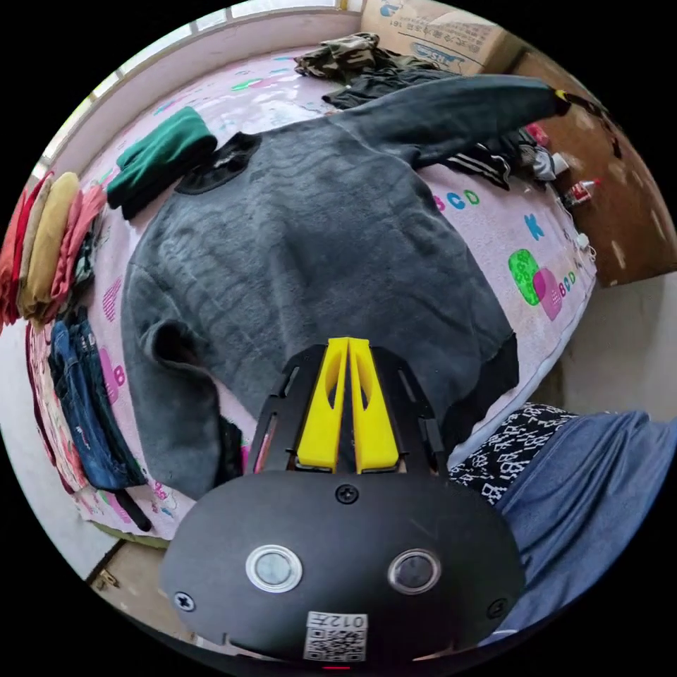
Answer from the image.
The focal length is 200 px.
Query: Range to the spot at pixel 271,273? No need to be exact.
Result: 0.24 m
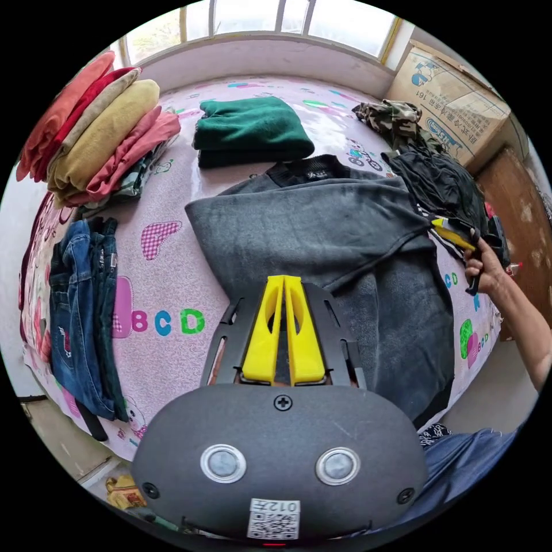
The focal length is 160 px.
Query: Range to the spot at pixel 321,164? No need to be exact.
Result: 0.32 m
